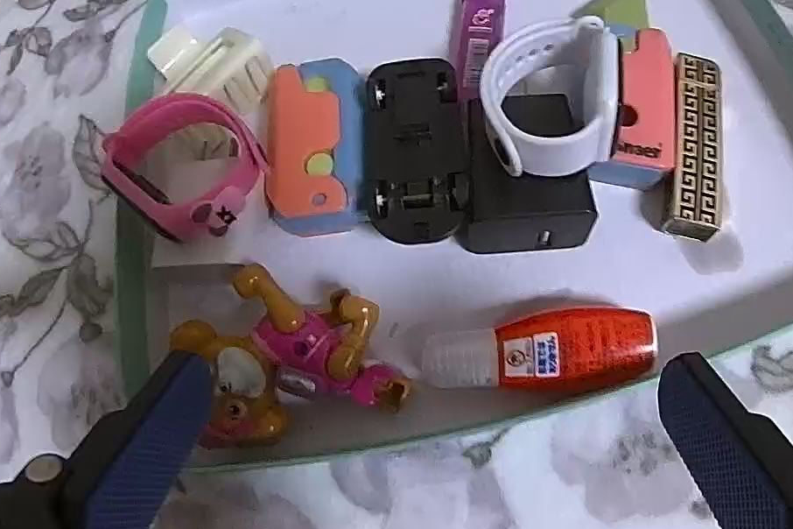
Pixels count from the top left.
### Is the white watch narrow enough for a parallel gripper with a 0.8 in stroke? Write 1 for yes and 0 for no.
0

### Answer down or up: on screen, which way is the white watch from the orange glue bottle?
up

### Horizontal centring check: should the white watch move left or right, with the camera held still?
left

